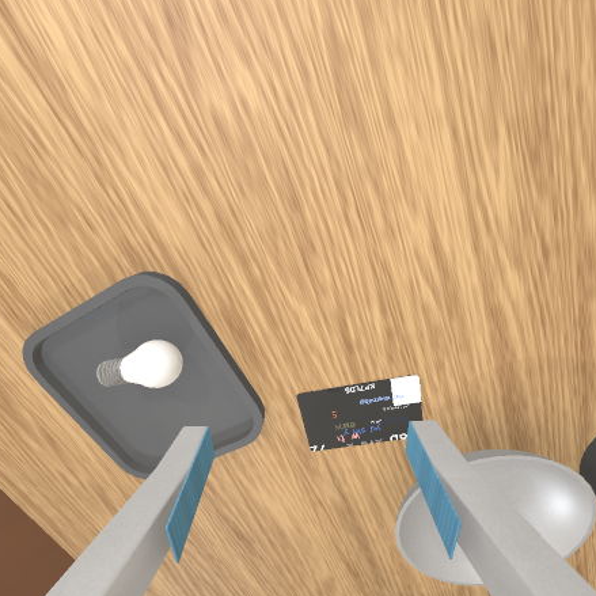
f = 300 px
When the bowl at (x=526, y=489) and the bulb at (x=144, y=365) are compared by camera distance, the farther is the bowl.
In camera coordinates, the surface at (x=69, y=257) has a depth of 188 mm.
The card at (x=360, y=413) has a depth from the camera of 209 mm.
